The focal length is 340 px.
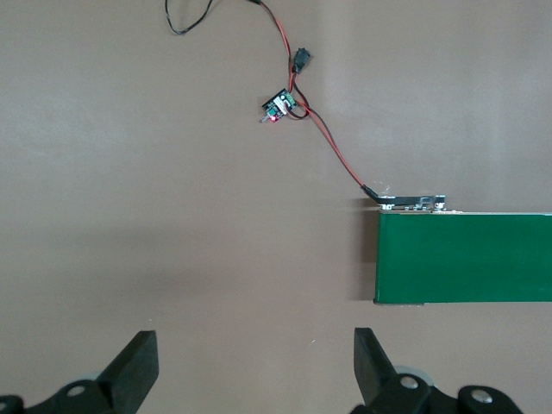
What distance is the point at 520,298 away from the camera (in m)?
0.554

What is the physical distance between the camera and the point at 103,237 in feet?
1.939

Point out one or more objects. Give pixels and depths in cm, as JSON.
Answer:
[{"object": "long dark-green conveyor belt", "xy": [466, 267], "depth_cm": 54.5}, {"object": "small circuit board", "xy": [281, 108], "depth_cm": 56.1}]

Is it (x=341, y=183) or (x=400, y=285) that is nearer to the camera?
(x=400, y=285)

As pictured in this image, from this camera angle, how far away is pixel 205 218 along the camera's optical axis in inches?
23.32

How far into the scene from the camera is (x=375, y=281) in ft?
1.822

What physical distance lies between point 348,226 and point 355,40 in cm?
31.8

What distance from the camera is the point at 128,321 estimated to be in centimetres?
61.1

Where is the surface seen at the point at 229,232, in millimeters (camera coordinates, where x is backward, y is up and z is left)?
(-597, -39, 87)

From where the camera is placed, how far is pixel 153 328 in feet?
2.015

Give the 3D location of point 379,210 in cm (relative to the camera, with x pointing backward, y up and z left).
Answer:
(-53.7, 0.0, -16.3)

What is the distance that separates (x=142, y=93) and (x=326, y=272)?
1.466ft

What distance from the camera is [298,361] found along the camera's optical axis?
63.2 centimetres

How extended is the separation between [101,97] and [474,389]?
24.94 inches

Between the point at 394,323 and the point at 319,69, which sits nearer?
the point at 319,69

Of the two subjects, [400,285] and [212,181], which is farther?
[212,181]

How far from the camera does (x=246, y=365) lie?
0.629 m

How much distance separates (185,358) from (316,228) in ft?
1.136
